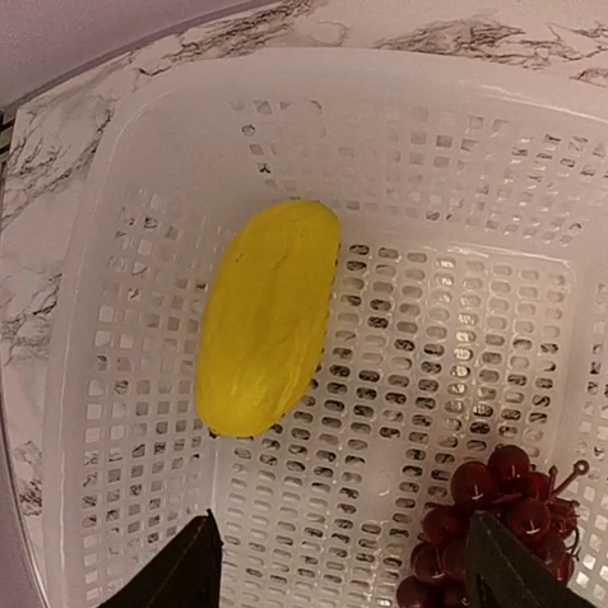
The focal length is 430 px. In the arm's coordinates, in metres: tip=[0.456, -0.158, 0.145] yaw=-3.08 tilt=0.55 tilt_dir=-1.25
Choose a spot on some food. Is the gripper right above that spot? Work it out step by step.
Food: at (267, 309)
Spot straight below the gripper: (380, 437)
Offset right in the picture ≈ -0.044 m
Offset up in the picture ≈ 0.065 m
Picture right, in the arm's axes = (cos(yaw), sin(yaw)) = (cos(-3.08), sin(-3.08)) = (-0.998, -0.062)
Picture up, in the arm's axes = (-sin(yaw), cos(yaw)) = (0.062, -0.998)
Move = offset right × picture right + offset up × picture up = -0.044 × (-0.998, -0.062) + 0.065 × (0.062, -0.998) = (0.048, -0.062) m
Goal = tip + move = (0.456, -0.158) + (0.048, -0.062) = (0.504, -0.220) m
Distance to move = √(0.048² + (-0.062)²) = 0.078 m
Lined up (within 0.02 m)? 0.078 ≥ 0.02, so no
